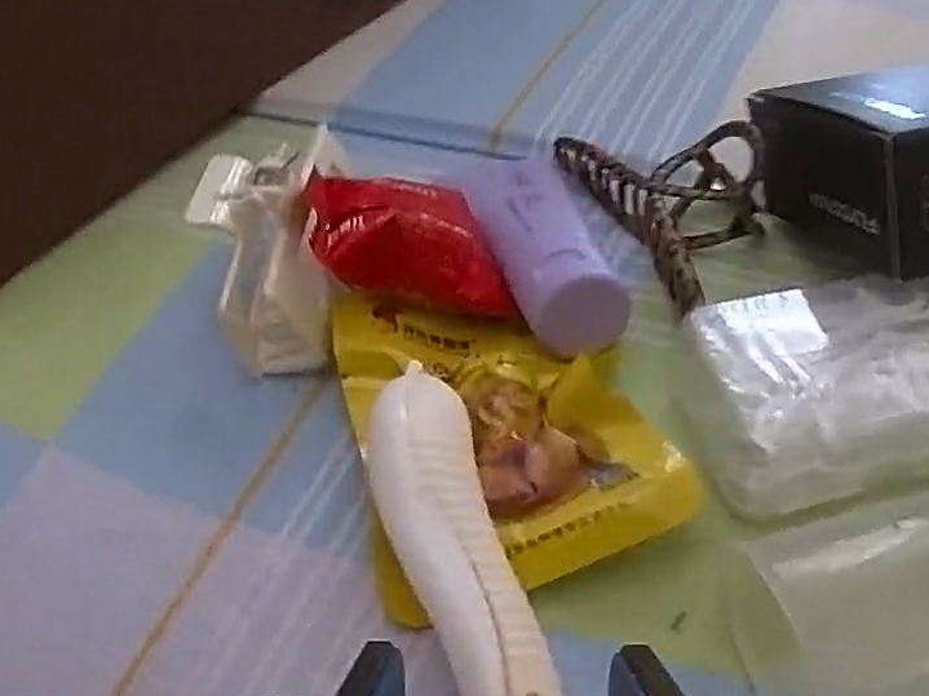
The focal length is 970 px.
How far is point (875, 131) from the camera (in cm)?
23.6
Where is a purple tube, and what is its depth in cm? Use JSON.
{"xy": [569, 292], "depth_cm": 25.6}
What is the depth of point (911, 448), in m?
0.233
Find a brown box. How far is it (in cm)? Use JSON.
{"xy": [38, 5], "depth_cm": 27.0}
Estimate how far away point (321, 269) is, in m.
0.270
